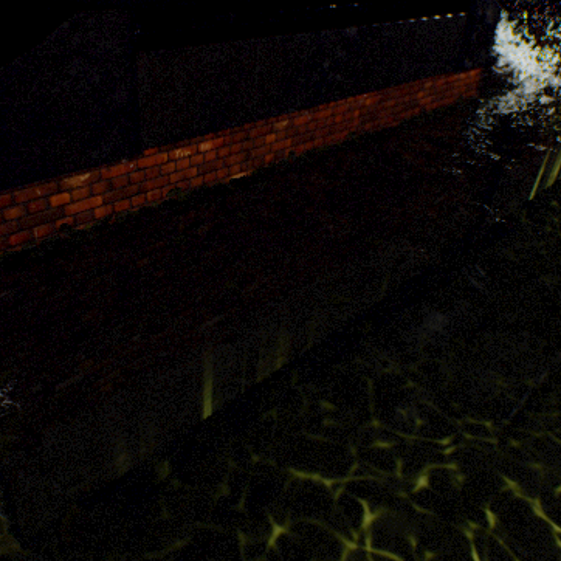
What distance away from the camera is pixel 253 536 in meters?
5.57

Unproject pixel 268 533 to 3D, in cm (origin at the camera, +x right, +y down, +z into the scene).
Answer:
(-20, 284, 567)

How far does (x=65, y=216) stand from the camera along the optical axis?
3.43 meters

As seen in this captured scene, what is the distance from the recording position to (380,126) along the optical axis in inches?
248

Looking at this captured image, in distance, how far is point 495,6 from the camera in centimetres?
706

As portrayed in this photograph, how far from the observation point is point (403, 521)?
6251mm

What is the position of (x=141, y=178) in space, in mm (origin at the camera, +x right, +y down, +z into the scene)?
(-1145, -818, 3831)

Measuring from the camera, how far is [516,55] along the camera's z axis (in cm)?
909

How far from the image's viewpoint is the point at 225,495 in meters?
5.76

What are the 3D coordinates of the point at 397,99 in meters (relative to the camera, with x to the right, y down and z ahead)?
(1.34, -2.21, 6.35)

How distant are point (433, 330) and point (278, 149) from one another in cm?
513

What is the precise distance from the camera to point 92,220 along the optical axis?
3.63m

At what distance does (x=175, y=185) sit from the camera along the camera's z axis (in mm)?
4140

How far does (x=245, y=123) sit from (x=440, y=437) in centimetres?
526
